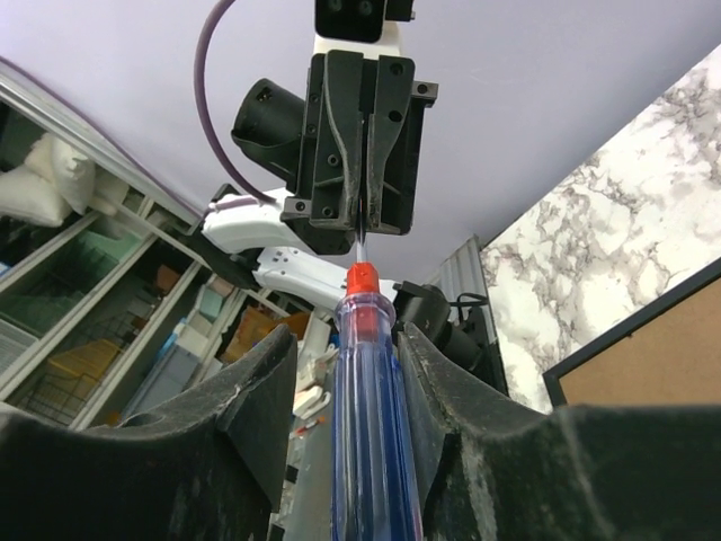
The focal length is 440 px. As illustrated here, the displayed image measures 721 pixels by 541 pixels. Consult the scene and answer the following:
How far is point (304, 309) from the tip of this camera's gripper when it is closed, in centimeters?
278.8

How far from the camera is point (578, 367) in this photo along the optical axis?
0.446 m

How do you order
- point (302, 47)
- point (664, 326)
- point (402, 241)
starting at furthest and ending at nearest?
point (402, 241) > point (302, 47) > point (664, 326)

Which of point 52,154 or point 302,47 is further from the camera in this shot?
point 52,154

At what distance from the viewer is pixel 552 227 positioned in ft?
2.114

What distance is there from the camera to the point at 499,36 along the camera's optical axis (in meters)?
0.636

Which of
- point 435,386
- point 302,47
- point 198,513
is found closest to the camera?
point 198,513

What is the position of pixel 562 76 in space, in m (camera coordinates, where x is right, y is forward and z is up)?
(0.297, 0.654, 0.296)

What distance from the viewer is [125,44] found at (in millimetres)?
677

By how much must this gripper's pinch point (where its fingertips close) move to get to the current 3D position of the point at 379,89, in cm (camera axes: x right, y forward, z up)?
(1.4, 9.2, 12.0)

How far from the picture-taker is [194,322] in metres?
2.592

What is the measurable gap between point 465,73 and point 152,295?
238.9 cm

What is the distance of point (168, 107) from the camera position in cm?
72.8

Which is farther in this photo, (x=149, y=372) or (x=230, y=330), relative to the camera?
(x=230, y=330)

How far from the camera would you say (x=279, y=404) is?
114 millimetres

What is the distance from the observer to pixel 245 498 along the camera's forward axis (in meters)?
0.080

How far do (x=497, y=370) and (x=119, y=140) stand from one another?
73.2 centimetres

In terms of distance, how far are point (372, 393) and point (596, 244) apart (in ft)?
1.730

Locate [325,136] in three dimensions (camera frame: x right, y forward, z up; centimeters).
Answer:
(-2.3, 25.4, 7.9)

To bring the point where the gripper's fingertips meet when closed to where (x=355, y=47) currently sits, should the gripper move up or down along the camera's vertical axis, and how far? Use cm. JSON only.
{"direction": "up", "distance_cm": 15.8}

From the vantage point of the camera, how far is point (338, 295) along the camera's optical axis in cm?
56.5

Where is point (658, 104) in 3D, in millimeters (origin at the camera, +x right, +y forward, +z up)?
(406, 602, 234)

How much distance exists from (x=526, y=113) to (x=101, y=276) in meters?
2.422

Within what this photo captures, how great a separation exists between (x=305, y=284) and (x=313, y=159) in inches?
12.60

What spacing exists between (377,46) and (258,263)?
1.241 feet

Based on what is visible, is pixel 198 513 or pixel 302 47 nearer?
pixel 198 513

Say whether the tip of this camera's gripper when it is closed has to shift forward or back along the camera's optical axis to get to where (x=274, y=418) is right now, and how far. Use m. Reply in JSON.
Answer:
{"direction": "back", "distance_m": 0.042}
